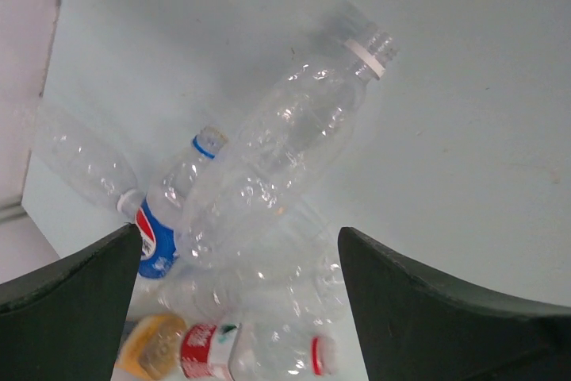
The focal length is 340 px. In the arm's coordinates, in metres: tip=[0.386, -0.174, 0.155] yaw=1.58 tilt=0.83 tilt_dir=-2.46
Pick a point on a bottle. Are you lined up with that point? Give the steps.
Bottle: at (82, 159)
Going straight down, the gripper lands at: (340, 173)
Gap right in the picture ≈ -0.310 m
Gap up in the picture ≈ -0.015 m, after correcting for the viewing angle (in raw pixels, the point is above the landing spot)
Picture right, in the arm's axes = (cos(yaw), sin(yaw)) = (cos(1.58), sin(1.58)) = (-0.009, 1.000)
Picture up, in the arm's axes = (-sin(yaw), cos(yaw)) = (-1.000, -0.009)
Move = gap right * picture right + gap up * picture up = -0.310 * (-0.009, 1.000) + (-0.015) * (-1.000, -0.009) = (0.018, -0.310) m
New position = tip + move = (0.386, -0.174) + (0.018, -0.310) = (0.404, -0.484) m
Distance to move = sqrt(0.018^2 + (-0.310)^2) = 0.311 m
Lined up (within 0.02 m)? 0.311 >= 0.02, so no
